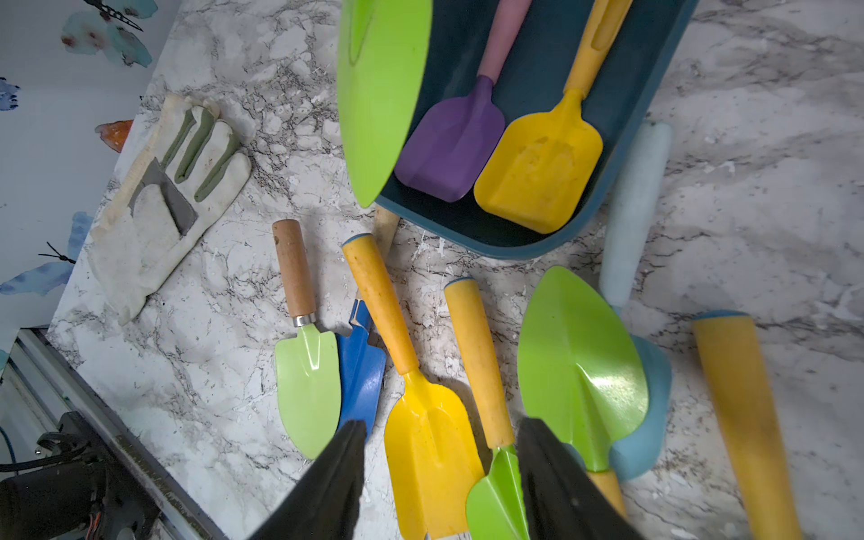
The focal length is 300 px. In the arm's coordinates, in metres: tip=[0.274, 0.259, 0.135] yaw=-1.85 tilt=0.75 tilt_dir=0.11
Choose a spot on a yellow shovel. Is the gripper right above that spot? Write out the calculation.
Yellow shovel: pixel (538, 168)
Going straight down, the gripper lands at: (490, 392)
Error right in the picture: about 0.038 m
Error up in the picture: about 0.143 m
Picture right, in the arm's axes = (cos(yaw), sin(yaw)) = (cos(-1.85), sin(-1.85)) = (-0.276, -0.961)
Picture up, in the arm's axes = (-sin(yaw), cos(yaw)) = (0.961, -0.276)
Move = error right * picture right + error up * picture up = 0.038 * (-0.276, -0.961) + 0.143 * (0.961, -0.276) = (0.127, -0.076) m
Target = tip + move = (0.274, 0.259) + (0.127, -0.076) = (0.401, 0.183) m
Length of the move = sqrt(0.127^2 + (-0.076)^2) = 0.148 m
Lined up (within 0.02 m)? 0.148 >= 0.02, so no
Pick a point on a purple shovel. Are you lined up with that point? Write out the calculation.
Purple shovel: pixel (449, 145)
Going straight down, the gripper lands at: (490, 392)
Error right in the picture: about -0.028 m
Error up in the picture: about 0.174 m
Picture right, in the arm's axes = (cos(yaw), sin(yaw)) = (cos(-1.85), sin(-1.85)) = (-0.276, -0.961)
Picture up, in the arm's axes = (-sin(yaw), cos(yaw)) = (0.961, -0.276)
Move = error right * picture right + error up * picture up = -0.028 * (-0.276, -0.961) + 0.174 * (0.961, -0.276) = (0.175, -0.021) m
Target = tip + move = (0.274, 0.259) + (0.175, -0.021) = (0.449, 0.238) m
Length of the move = sqrt(0.175^2 + (-0.021)^2) = 0.176 m
Lined up (within 0.02 m)? 0.176 >= 0.02, so no
